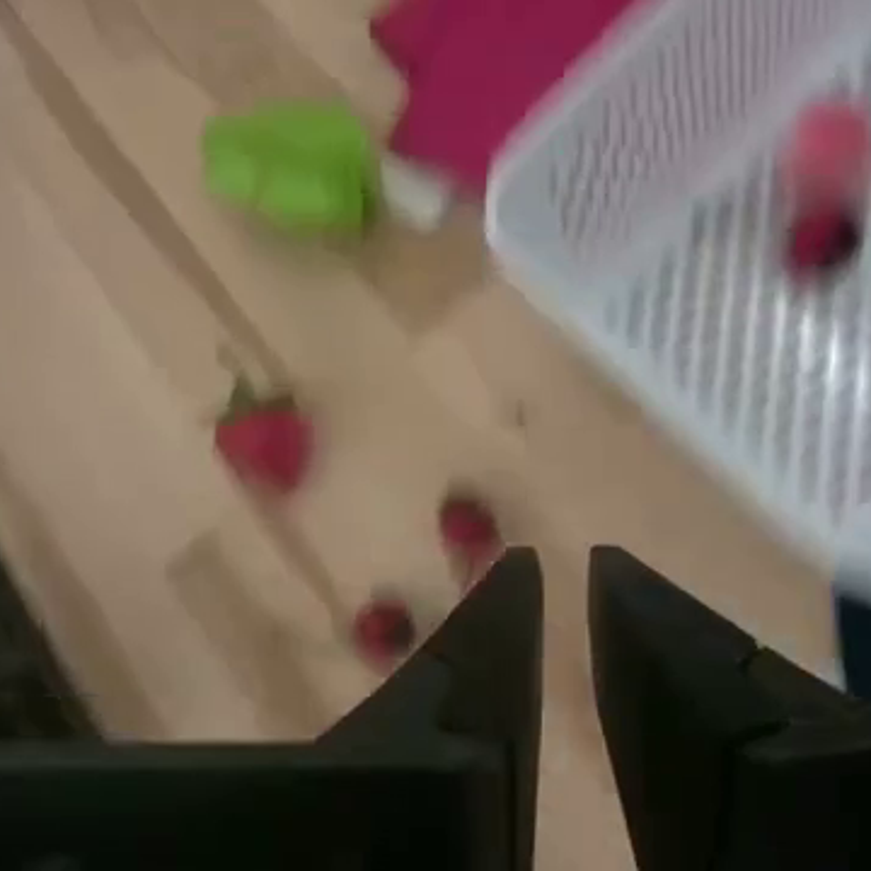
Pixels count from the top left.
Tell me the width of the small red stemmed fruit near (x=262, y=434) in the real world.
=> 1.4 in
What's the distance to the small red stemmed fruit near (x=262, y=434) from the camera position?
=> 11.0 in
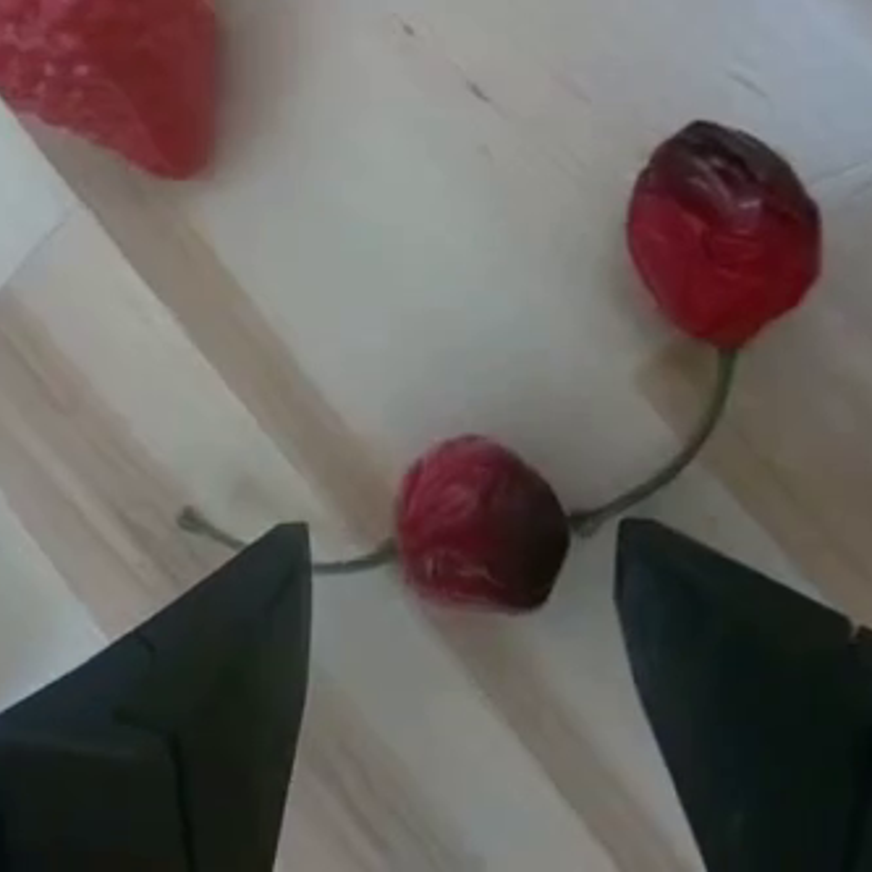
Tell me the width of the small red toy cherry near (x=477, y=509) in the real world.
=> 0.9 in
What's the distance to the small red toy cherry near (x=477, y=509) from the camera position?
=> 4.0 in
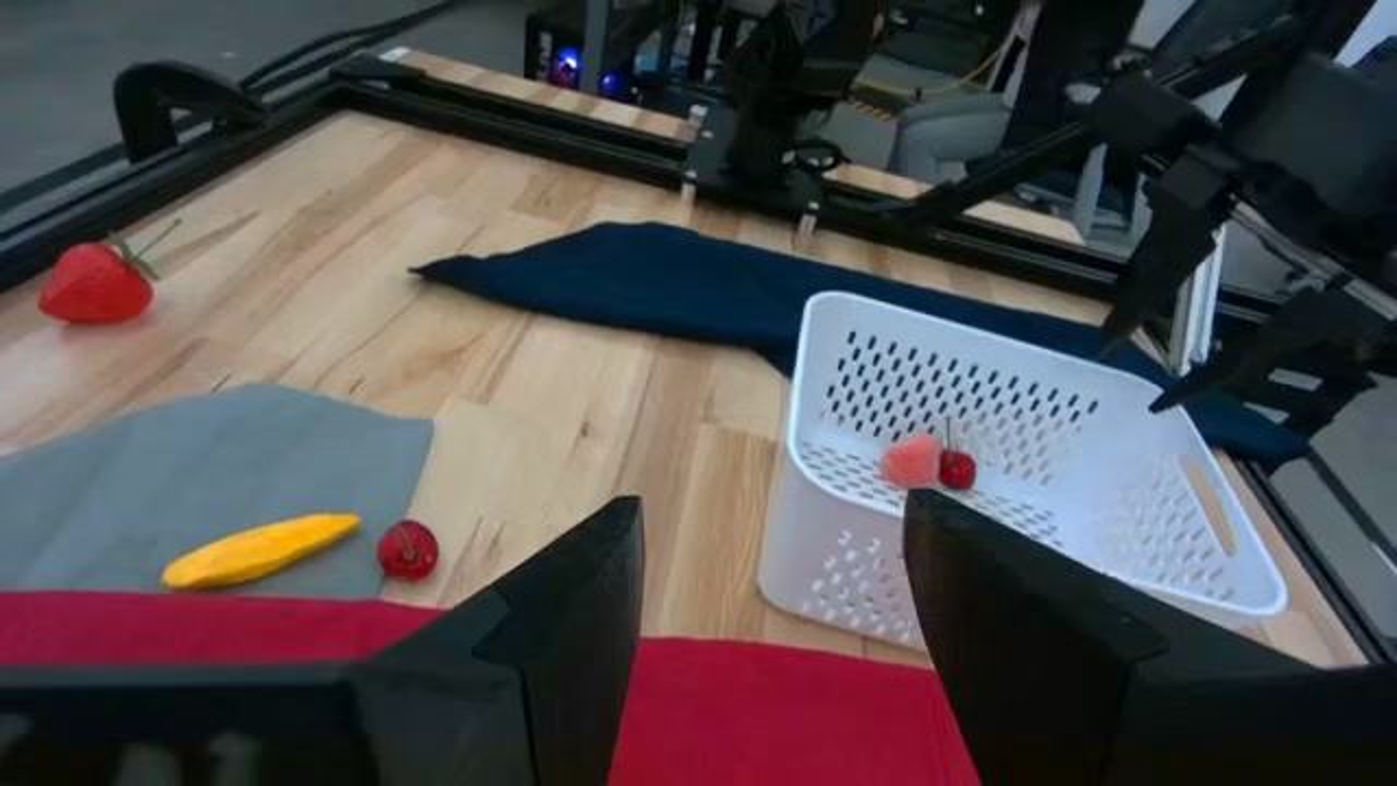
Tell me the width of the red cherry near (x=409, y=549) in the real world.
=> 0.9 in
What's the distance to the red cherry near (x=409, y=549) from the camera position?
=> 11.0 in
